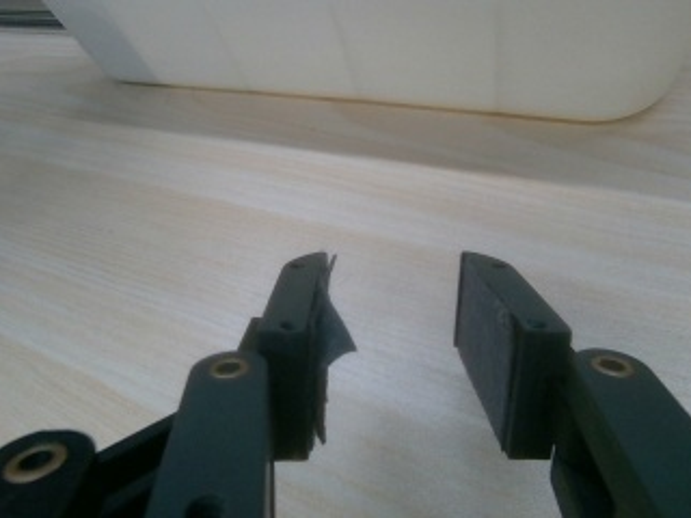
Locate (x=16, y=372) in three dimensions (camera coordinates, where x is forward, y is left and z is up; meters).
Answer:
(0.173, 0.121, -0.042)

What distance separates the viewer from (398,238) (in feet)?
0.527

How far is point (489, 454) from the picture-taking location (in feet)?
0.388

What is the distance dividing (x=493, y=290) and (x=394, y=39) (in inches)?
4.51

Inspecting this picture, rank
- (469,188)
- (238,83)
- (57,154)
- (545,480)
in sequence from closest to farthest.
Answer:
(545,480) → (469,188) → (238,83) → (57,154)

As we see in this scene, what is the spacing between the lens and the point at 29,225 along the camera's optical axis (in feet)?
0.711

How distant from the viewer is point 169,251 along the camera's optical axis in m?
0.185

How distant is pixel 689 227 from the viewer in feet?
0.445

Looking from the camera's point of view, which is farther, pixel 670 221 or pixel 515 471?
pixel 670 221

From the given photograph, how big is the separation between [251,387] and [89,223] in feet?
0.578

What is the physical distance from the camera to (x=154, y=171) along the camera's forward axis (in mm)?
215

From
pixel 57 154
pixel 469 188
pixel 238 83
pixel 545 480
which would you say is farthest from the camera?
pixel 57 154

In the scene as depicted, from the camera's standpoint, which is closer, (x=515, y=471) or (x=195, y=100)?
(x=515, y=471)

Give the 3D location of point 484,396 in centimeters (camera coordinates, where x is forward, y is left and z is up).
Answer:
(8.6, -2.6, -2.5)

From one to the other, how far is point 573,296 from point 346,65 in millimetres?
118

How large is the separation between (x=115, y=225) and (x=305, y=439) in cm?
16.2

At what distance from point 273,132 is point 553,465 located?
0.571 feet

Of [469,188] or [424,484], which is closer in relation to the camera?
[424,484]

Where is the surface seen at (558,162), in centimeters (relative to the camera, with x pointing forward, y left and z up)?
(16.0, -7.3, 3.3)

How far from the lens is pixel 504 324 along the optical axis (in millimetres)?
76

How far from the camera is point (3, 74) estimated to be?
0.308 meters

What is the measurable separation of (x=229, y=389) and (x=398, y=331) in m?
0.084

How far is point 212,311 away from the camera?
0.164 meters
